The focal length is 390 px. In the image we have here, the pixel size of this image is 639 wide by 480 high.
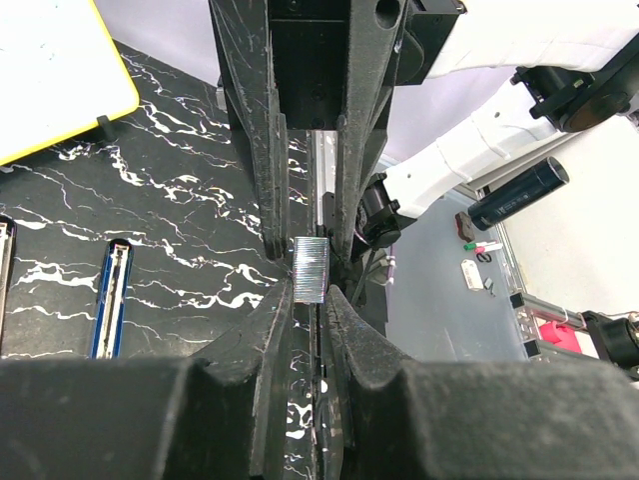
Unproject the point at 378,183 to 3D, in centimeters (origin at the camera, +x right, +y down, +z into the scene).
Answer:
(9.0, -7.9, 53.0)

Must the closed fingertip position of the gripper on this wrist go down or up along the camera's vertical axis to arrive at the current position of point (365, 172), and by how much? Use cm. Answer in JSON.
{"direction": "up", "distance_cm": 4.6}

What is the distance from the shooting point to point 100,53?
47.4 cm

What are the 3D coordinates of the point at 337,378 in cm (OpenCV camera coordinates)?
(0.4, 2.2, 6.2)

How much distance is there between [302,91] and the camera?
17.4cm

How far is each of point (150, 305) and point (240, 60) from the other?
0.36 m

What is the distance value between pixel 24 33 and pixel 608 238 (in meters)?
1.40

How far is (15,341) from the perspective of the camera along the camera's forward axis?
0.35m

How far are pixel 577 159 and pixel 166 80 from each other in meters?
1.25

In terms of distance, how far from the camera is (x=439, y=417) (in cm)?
3.1

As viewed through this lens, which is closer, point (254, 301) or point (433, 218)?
point (254, 301)

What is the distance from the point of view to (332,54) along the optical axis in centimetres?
16.0

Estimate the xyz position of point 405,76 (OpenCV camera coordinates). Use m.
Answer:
(0.063, -0.112, 0.263)

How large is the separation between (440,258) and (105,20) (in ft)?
2.35

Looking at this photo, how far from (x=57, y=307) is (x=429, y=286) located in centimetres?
57.6

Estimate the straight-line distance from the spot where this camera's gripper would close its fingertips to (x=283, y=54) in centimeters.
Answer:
9.7

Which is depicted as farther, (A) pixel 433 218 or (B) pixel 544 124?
(A) pixel 433 218

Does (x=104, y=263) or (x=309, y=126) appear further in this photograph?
(x=104, y=263)

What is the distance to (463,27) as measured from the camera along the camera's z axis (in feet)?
0.87

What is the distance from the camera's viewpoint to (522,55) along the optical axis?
1.025ft

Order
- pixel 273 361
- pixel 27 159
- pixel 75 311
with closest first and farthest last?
pixel 273 361
pixel 75 311
pixel 27 159

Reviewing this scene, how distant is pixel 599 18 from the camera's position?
11.80 inches

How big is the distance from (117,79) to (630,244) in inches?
51.35

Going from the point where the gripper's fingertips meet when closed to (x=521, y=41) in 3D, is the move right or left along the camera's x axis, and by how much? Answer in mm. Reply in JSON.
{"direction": "right", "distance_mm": 163}

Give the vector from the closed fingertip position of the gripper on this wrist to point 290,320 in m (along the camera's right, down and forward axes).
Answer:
(-0.005, 0.005, -0.028)

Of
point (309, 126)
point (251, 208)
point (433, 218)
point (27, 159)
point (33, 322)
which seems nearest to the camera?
point (309, 126)

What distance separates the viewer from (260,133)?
12.7cm
